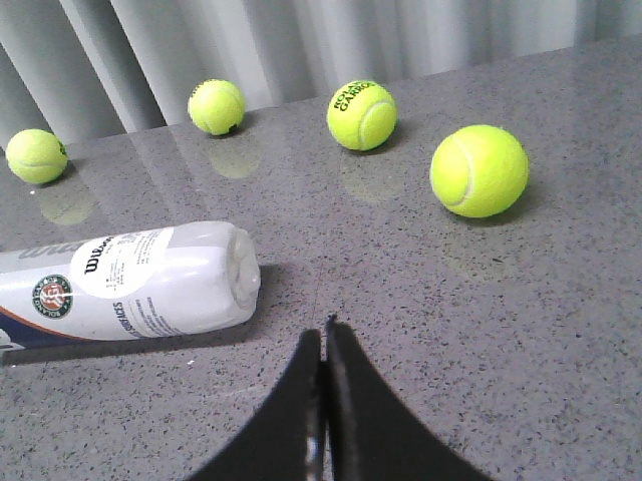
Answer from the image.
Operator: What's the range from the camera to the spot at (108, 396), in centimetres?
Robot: 31.6 centimetres
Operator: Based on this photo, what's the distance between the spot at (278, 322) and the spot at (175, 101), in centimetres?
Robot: 46.6 centimetres
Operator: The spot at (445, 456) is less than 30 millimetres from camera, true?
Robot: no
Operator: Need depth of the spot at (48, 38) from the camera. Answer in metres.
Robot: 0.663 metres
